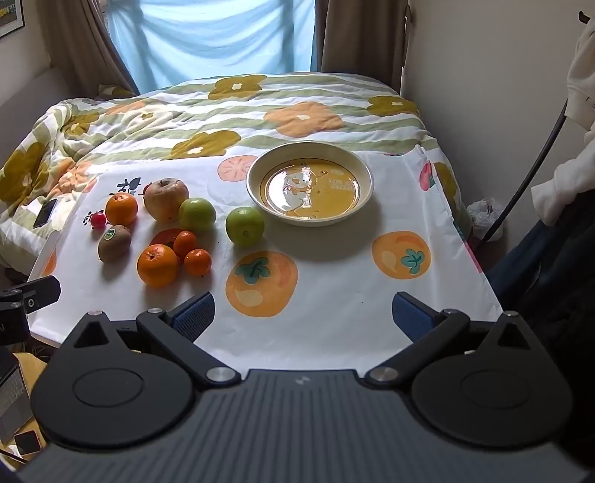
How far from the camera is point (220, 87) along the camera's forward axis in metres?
1.189

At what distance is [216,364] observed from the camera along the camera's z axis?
60 millimetres

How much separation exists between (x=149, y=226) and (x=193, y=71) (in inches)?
58.83

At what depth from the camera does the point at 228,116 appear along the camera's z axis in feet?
3.275

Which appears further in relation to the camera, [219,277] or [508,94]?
[508,94]

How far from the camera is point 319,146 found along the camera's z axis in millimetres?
487

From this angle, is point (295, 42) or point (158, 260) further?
point (295, 42)

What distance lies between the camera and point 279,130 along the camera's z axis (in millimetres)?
910

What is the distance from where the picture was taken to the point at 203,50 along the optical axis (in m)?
1.358

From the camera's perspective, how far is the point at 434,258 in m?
0.355

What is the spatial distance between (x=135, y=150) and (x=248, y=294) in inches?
34.95

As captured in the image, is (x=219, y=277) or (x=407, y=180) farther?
(x=407, y=180)

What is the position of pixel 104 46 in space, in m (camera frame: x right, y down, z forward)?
(-1.203, -1.116, 1.086)

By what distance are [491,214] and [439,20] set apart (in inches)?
34.31

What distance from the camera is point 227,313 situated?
12.29 inches

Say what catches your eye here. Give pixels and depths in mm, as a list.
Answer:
- empty yellow bowl (366, 185): 424 mm
- table (334, 297): 327 mm

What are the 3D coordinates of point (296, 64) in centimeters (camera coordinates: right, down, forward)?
(-2.4, -102.1, 150.9)

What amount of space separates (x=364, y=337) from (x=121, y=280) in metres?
0.339
